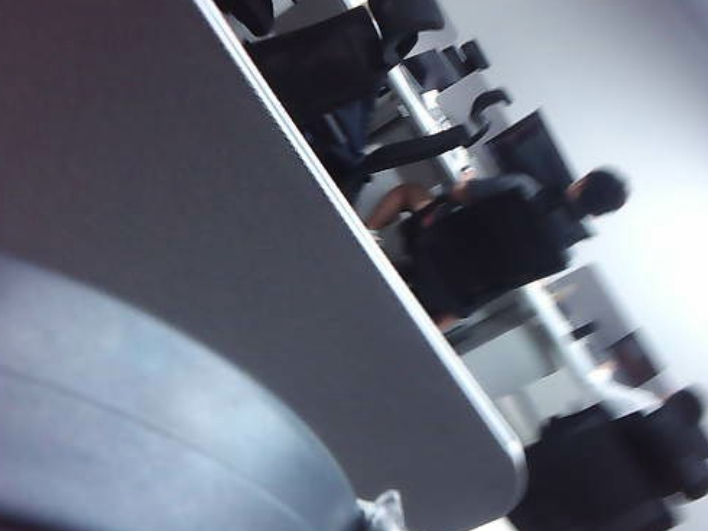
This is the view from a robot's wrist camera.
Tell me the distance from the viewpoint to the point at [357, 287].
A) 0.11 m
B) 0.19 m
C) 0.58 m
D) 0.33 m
D) 0.33 m
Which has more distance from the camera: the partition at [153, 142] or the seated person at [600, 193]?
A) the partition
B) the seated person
B) the seated person
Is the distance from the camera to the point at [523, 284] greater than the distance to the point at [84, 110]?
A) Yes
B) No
A) Yes
